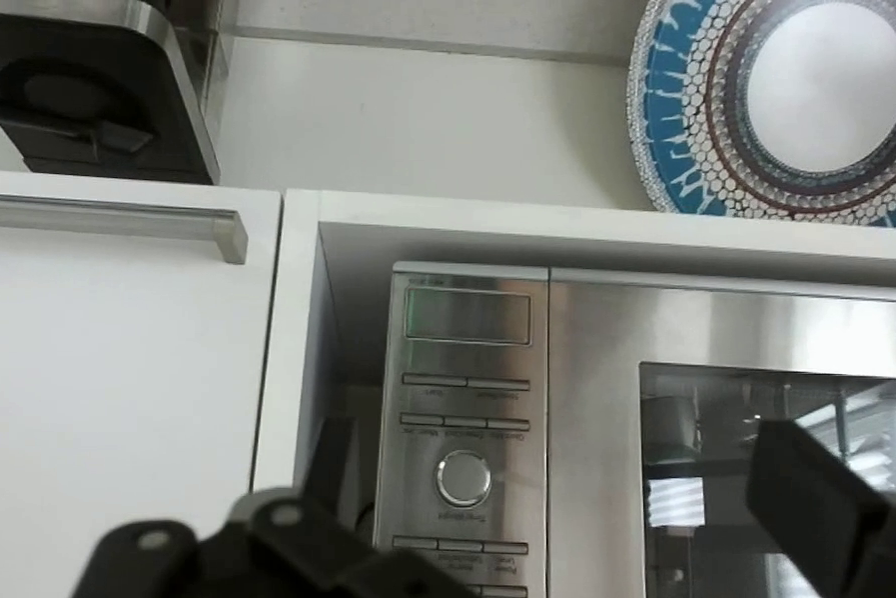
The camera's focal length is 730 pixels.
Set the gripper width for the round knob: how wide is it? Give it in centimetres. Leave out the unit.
2.8
